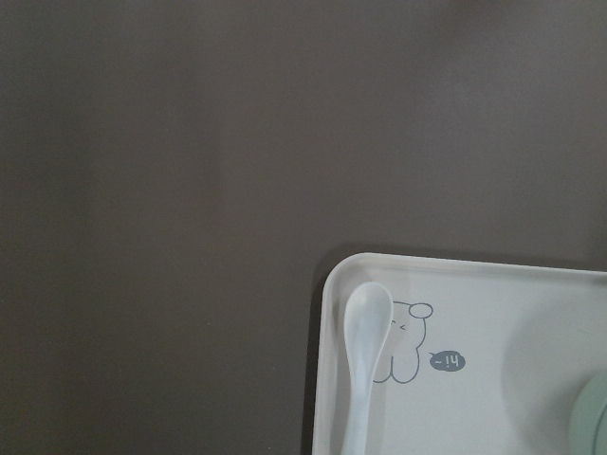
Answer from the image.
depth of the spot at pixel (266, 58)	34.7 cm
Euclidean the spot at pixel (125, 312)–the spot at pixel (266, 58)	22.2 cm
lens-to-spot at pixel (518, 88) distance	36.5 cm
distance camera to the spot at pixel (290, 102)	34.6 cm
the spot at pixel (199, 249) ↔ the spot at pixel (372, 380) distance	16.1 cm
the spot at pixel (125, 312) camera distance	32.5 cm
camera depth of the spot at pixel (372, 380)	32.5 cm
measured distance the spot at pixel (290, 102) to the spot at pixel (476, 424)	29.0 cm
